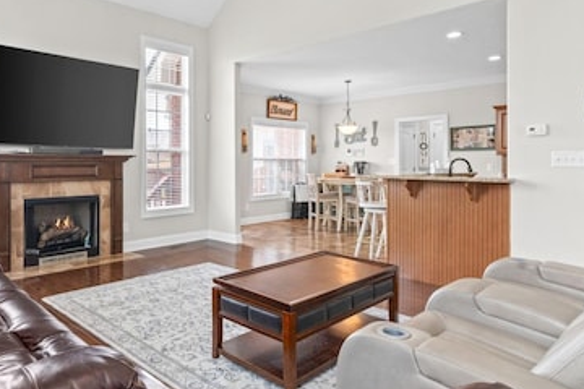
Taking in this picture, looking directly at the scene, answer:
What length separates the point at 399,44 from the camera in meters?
5.49

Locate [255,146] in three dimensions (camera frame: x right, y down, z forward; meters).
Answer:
(-0.78, -0.97, 8.56)

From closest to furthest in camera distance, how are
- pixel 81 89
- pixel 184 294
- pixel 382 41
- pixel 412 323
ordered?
pixel 412 323, pixel 184 294, pixel 81 89, pixel 382 41

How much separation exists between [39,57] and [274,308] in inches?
143

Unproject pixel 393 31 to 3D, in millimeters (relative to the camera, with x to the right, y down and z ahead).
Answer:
(1035, -1756, 4754)

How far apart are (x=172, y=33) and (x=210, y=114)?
126cm

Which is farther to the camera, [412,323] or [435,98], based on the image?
[435,98]

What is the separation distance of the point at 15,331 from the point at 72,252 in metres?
3.38

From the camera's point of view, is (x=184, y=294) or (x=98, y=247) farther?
(x=98, y=247)

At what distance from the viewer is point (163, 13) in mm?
5449

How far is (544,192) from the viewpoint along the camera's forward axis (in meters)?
3.93

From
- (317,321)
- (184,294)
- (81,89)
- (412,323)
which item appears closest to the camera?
(412,323)

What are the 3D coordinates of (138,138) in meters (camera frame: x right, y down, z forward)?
(-2.02, -0.74, 5.37)

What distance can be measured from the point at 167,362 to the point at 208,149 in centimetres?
410

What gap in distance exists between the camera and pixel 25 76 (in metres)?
3.94

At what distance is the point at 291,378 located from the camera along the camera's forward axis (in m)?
2.25

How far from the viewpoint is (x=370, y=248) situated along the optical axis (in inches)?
220

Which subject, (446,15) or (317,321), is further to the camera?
(446,15)

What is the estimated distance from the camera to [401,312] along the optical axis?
367 cm

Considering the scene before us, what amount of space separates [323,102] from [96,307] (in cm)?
755

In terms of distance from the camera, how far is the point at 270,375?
2371 millimetres

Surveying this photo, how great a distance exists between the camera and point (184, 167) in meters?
6.02

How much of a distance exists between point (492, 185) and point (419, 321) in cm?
259
